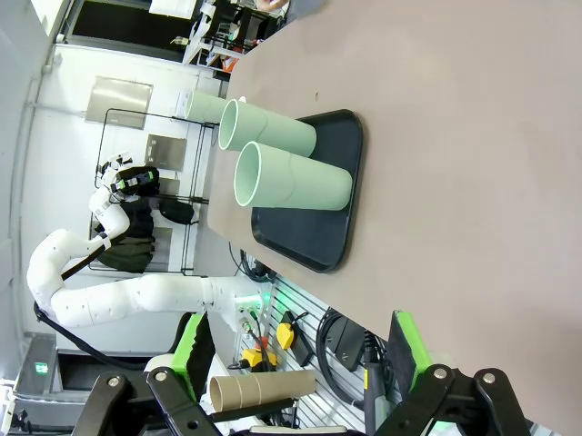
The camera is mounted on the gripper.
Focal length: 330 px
camera-nearest of pixel (377, 173) and the cardboard tube at (259, 389) ... pixel (377, 173)
pixel (24, 344) depth (cm) ... 337.9
camera range to pixel (90, 51) (cm) ... 331.1
distance from camera to pixel (193, 375) (cm) ... 10.8
camera-to-pixel (65, 419) distance (cm) ... 244.8
the cardboard tube at (259, 389) ↔ pixel (90, 51) distance (cm) ... 454.1
pixel (315, 377) depth from viewpoint (cm) ... 76.2
camera depth of pixel (357, 63) (cm) ... 49.3
